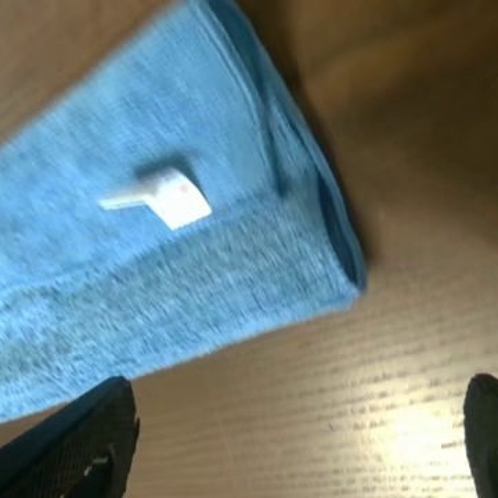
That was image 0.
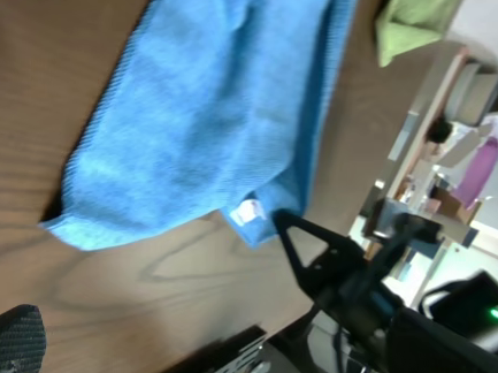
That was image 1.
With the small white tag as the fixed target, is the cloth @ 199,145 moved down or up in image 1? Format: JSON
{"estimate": "down"}
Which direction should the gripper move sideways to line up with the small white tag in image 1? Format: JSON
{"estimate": "right"}
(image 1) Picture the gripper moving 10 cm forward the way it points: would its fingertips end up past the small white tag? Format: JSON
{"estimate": false}
